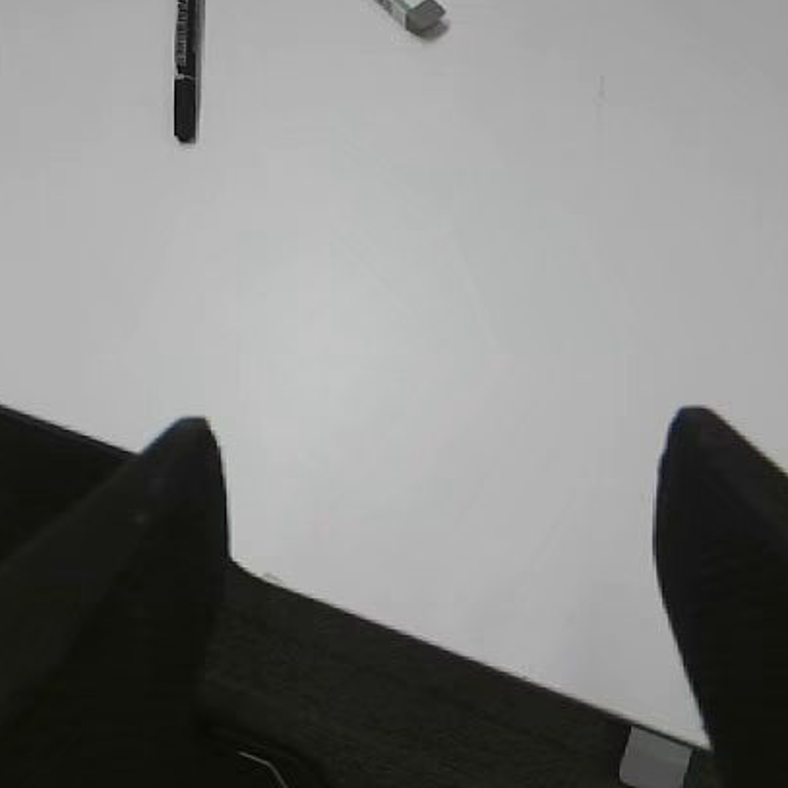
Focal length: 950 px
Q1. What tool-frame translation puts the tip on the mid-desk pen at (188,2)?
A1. I can touch the mid-desk pen at (188,2) with my fingertips by moving 4.2 inches left, 0.5 inches up and 13.3 inches forward.

